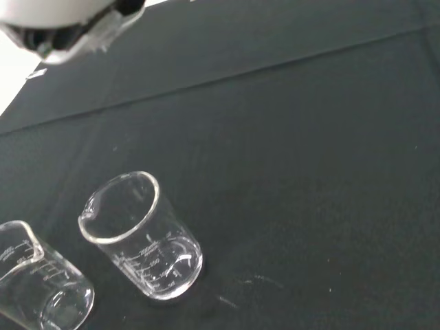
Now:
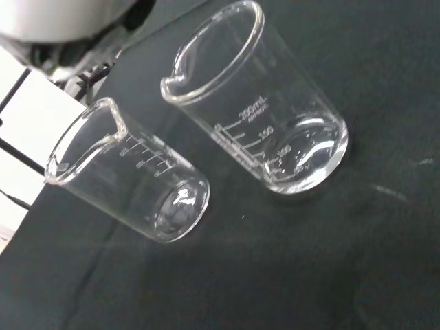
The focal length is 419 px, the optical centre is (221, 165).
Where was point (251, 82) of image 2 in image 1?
[149, 232]
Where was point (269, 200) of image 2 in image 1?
[146, 304]
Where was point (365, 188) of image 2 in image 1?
[212, 298]
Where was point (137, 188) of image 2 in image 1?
[38, 295]
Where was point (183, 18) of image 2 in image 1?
[57, 122]
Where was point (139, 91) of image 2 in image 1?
[10, 186]
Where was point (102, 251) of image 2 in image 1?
out of view
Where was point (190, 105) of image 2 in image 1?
[106, 245]
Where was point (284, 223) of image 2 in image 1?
[157, 322]
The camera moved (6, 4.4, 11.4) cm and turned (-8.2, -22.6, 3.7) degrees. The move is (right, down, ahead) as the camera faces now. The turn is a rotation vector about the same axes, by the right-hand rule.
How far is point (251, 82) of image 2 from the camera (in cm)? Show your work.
Same point in image 1: (149, 232)
Lens distortion: small
With the camera's turn undone = (149, 232) rotated by (8.2, 22.6, -3.7) degrees = (319, 170)
Parallax in y = 170 - 82 = 88 px
Pixels from centre = 170 - 165 = 5 px
Depth = (focal length · move down - pixels from centre · move ahead) / parallax = (419 · 4.4 - 5 · 11.4) / 88 = (1843.6 - 57) / 88 = 1786.6 / 88 = 20.3 cm
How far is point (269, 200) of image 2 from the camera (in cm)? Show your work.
Same point in image 1: (146, 304)
Lens distortion: small
With the camera's turn undone = (146, 304) rotated by (8.2, 22.6, -3.7) degrees = (320, 240)
Parallax in x = 320 - 269 = 51 px
Pixels from centre = 320 - 221 = 99 px
Depth = (focal length · move right - pixels from centre · move ahead) / parallax = (419 · 6 - 99 · 11.4) / 51 = (2514 - 1128.6) / 51 = 1385.4 / 51 = 27.2 cm
